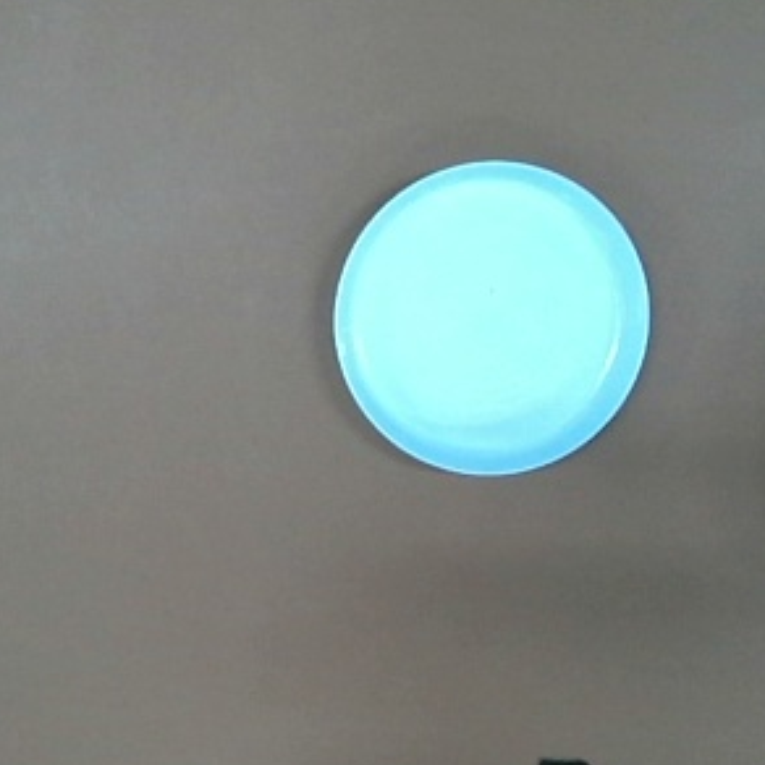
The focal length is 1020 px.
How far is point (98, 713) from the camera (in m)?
0.670
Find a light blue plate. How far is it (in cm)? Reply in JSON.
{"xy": [491, 318], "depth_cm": 61.7}
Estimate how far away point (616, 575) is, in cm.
64.2
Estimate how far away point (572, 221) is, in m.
0.603
